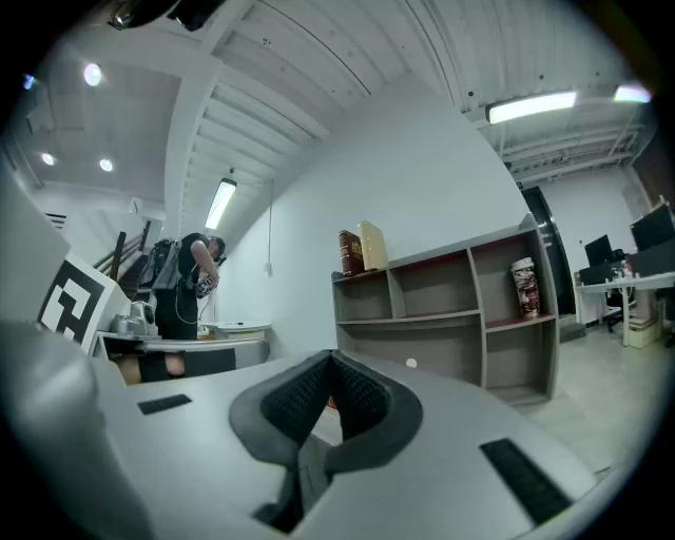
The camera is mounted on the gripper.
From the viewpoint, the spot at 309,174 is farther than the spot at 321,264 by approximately 0.268 metres.
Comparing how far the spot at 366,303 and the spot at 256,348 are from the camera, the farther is the spot at 366,303.
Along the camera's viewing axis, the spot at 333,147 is 1.199 metres out.
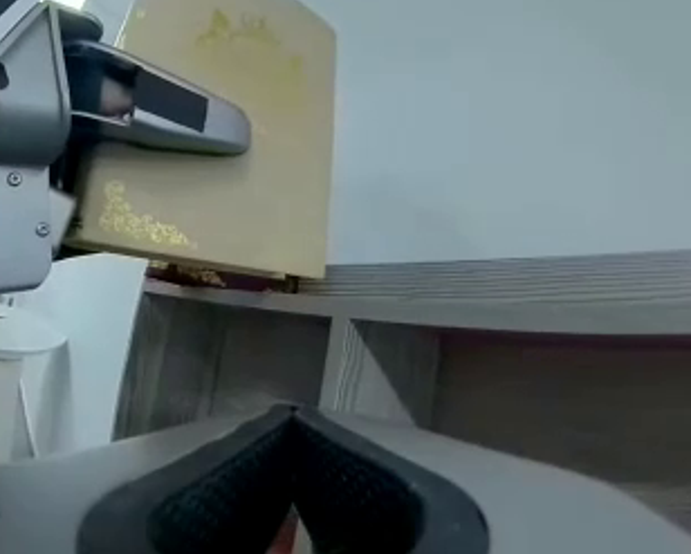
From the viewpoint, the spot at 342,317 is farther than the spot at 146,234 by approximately 0.036 metres.
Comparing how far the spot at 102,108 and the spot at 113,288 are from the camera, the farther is the spot at 113,288.
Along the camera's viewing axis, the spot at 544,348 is 0.236 metres out.
